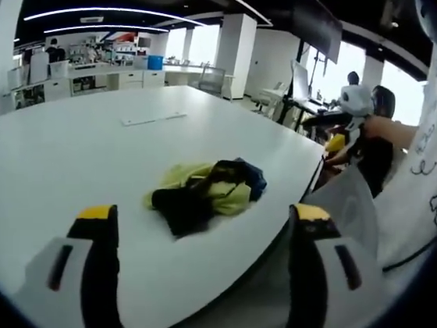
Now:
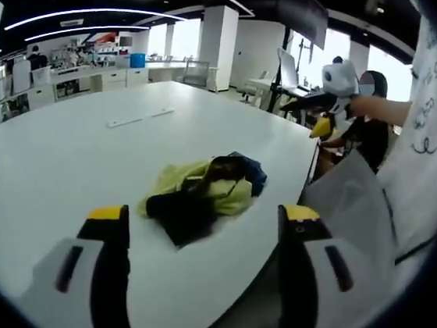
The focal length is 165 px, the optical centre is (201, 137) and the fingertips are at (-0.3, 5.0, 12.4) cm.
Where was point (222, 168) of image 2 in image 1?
[225, 171]
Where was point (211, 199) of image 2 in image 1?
[210, 198]
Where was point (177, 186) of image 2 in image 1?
[182, 182]
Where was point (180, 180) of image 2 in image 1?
[185, 178]
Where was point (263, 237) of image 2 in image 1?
[257, 237]
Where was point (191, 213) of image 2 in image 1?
[191, 209]
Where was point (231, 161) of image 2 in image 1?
[234, 165]
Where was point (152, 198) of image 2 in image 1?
[158, 191]
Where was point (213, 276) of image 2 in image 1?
[204, 267]
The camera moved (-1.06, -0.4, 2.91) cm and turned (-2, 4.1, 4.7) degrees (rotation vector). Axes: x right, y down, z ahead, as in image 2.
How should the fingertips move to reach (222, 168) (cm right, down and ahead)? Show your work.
Same point in image 1: (225, 171)
Lens distortion: small
Without the rotation = (225, 171) rotated by (2, -4.1, -4.7) degrees = (215, 163)
Shift in x = 215 - 222 = -7 px, too small to triangulate
Depth ≈ 31.3 cm
Right of the camera = (x - centre x) × depth / focal length = (222 - 201) × 31.3 / 165 = 4.0 cm
Down from the camera = (y - centre y) × depth / focal length = (168 - 137) × 31.3 / 165 = 5.9 cm
Offset = (right, down, depth) - fingertips = (4.0, 5.9, 31.3) - (-0.3, 5.0, 12.4) = (4.3, 0.9, 18.9) cm
Would the fingertips close on that exact spot? no
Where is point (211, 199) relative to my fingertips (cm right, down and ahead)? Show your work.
Same point in image 1: (210, 198)
Lens distortion: small
Without the rotation = (210, 198) rotated by (2, -4.1, -4.7) degrees = (203, 191)
Shift in x = 203 - 211 = -8 px, too small to triangulate
Depth ≈ 26.7 cm
Right of the camera ≈ 1.6 cm
Down from the camera ≈ 10.5 cm
Offset = (right, down, depth) - fingertips = (1.6, 10.5, 26.7) - (-0.3, 5.0, 12.4) = (1.9, 5.5, 14.3) cm
Would the fingertips close on that exact spot? no
